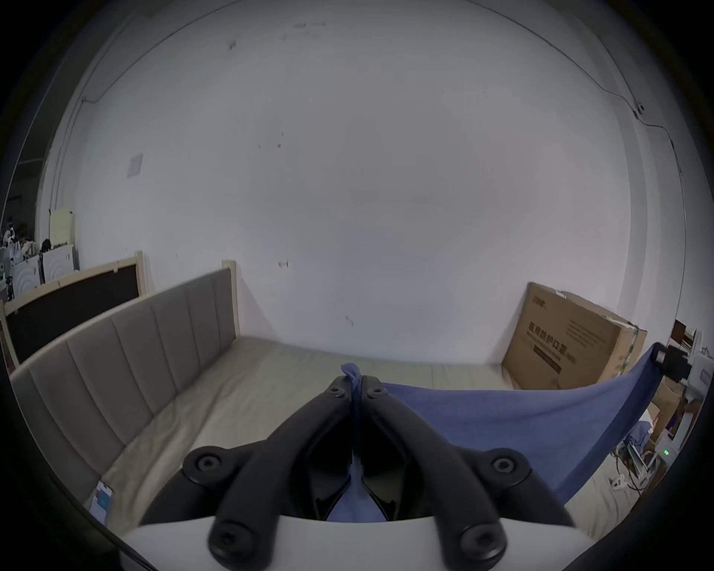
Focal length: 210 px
Prompt: Could you tell me how far apart the point at (x=369, y=360) and the point at (x=225, y=291) really are?
A: 0.444m
B: 0.758m
Response: B: 0.758m

Prompt: How far from the camera would you say the point at (x=277, y=216) is?
A: 0.149m
B: 0.874m
C: 0.484m
D: 0.268m
Response: B: 0.874m

Prompt: What's the distance to the point at (x=258, y=152) from the camera position?
A: 1.714m
B: 0.365m
C: 0.168m
D: 0.791m
Response: D: 0.791m

Prompt: distance camera the point at (x=369, y=360)
A: 1.875m
B: 0.971m
C: 0.503m
D: 0.261m
Response: B: 0.971m

Prompt: how far away is the point at (x=341, y=117) from the camera in this shot
A: 0.437m
B: 0.259m
C: 0.739m
Response: C: 0.739m

Prompt: How far does the point at (x=258, y=152) sit from the point at (x=341, y=117)?
A: 0.940m
B: 0.624m
C: 0.415m
Response: C: 0.415m

Prompt: Judging from the image, how far is the point at (x=485, y=350) from the point at (x=277, y=216)?
A: 1.272m
B: 0.687m
Response: A: 1.272m

